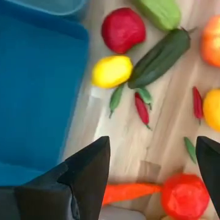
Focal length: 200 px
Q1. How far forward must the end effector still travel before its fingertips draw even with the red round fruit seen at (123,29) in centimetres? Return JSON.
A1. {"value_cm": 19.7}

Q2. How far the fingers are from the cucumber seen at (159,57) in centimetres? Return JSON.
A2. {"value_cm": 23.0}

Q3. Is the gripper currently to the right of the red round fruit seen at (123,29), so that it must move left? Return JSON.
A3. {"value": true}

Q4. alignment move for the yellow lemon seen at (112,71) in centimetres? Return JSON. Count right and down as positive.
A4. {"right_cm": -4.5, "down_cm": -1.2}

